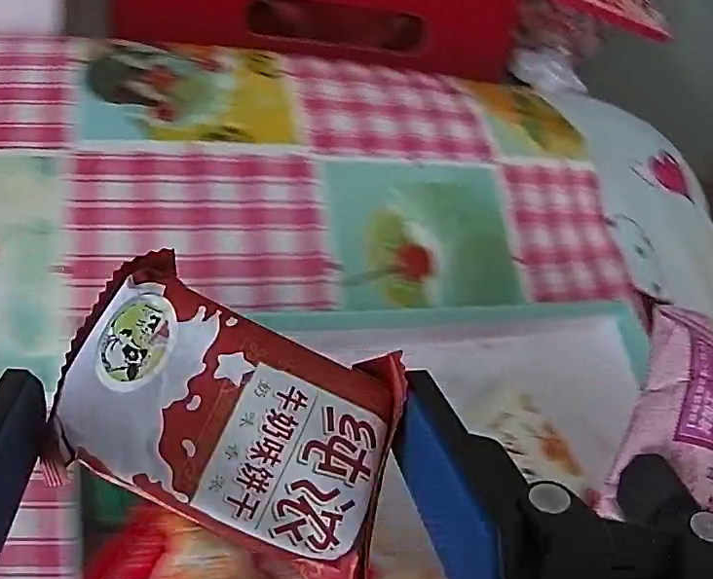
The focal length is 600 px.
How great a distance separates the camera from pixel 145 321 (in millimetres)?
114

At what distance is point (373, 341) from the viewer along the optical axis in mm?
276

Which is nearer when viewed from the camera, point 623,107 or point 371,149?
point 371,149

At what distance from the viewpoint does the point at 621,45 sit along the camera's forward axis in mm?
893

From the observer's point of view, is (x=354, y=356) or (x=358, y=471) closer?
(x=358, y=471)

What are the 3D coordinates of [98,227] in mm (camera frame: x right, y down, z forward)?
(-116, -28, 253)

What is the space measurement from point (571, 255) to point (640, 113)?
907mm

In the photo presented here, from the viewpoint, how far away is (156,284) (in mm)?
118

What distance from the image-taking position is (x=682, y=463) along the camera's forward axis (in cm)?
15.7

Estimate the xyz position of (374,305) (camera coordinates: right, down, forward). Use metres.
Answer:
(0.009, 0.008, 0.300)

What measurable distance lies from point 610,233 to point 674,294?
6.8 cm

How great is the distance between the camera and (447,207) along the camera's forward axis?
0.338 m

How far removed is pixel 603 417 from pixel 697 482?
0.171 m

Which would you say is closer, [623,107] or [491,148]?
[491,148]

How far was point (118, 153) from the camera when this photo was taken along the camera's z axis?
0.269 m

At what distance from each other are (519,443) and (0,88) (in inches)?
12.23

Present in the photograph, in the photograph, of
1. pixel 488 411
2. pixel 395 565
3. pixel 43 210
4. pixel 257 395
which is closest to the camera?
pixel 257 395

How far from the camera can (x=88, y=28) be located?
364mm

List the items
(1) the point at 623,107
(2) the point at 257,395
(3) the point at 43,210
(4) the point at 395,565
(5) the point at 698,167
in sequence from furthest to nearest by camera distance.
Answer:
1. (5) the point at 698,167
2. (1) the point at 623,107
3. (3) the point at 43,210
4. (4) the point at 395,565
5. (2) the point at 257,395

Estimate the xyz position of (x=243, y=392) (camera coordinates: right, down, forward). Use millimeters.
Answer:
(-21, 20, 114)

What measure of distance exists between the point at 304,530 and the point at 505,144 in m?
0.318

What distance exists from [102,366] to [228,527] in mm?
40

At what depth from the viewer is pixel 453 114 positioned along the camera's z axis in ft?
1.214
